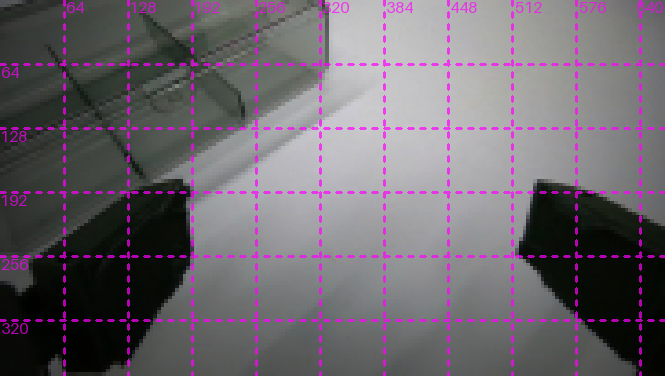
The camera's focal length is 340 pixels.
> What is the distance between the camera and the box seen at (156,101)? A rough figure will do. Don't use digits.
Fifteen centimetres.
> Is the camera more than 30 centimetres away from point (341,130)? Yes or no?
No.
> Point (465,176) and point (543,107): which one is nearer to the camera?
Point (465,176).
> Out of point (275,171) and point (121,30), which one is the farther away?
Point (121,30).
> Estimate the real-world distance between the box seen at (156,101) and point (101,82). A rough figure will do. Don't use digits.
Eleven centimetres.
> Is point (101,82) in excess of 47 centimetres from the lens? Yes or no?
No.
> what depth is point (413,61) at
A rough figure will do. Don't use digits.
Twenty-three centimetres.
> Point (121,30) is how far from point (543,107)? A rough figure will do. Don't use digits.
Twenty-seven centimetres.
